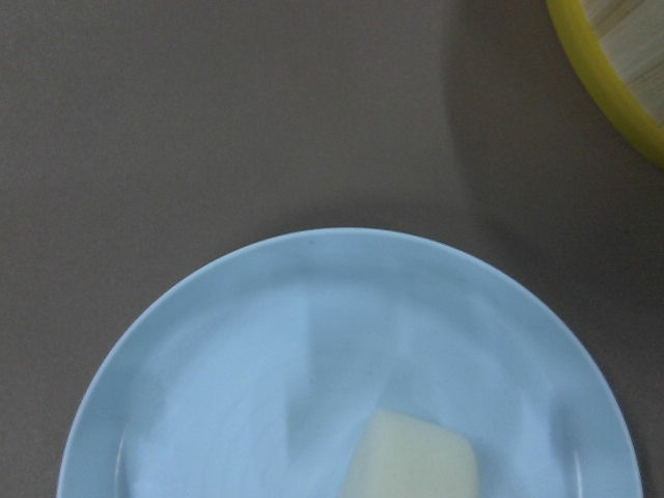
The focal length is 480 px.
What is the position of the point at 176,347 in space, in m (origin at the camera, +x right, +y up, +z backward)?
(-0.054, -0.034, -0.168)

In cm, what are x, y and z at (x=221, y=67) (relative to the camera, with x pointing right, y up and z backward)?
(-4.1, 6.8, -17.9)

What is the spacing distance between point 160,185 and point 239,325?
0.060m

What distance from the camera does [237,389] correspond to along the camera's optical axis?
0.562ft

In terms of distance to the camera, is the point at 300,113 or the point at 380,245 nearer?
the point at 380,245

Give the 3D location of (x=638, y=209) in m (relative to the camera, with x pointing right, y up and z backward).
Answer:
(0.112, 0.015, -0.175)

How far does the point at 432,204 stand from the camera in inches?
6.94

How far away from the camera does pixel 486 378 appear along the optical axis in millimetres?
169

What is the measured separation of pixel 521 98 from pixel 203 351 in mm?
147

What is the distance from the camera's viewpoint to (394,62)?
178 millimetres

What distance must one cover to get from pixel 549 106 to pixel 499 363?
9.5cm

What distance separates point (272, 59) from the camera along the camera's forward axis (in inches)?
7.05

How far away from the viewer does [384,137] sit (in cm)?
17.7

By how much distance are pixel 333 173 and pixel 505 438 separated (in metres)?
0.112

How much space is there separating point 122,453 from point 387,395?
9.5 cm

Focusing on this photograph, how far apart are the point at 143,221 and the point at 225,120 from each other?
0.158 feet

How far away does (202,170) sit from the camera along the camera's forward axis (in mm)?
178

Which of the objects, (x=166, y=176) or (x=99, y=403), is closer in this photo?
(x=99, y=403)

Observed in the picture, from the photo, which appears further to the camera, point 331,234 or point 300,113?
point 300,113

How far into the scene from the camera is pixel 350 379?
0.172 metres

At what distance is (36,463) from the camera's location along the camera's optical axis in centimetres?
17.7
